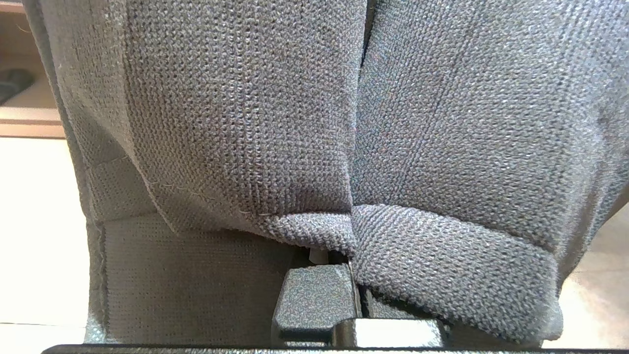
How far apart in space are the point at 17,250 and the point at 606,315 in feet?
4.967

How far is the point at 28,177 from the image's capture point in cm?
95.2

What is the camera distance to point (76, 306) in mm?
701

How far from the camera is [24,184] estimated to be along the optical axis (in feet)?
3.058

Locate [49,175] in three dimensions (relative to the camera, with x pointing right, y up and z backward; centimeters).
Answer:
(-82.2, 0.9, -96.8)

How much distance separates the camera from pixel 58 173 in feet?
3.209

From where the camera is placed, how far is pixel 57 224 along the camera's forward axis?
0.846m

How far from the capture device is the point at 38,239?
0.811m

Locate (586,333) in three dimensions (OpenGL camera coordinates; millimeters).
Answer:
(673, -384, -774)

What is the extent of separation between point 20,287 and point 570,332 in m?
1.309

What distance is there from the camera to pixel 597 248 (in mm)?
971

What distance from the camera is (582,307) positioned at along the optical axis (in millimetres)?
824
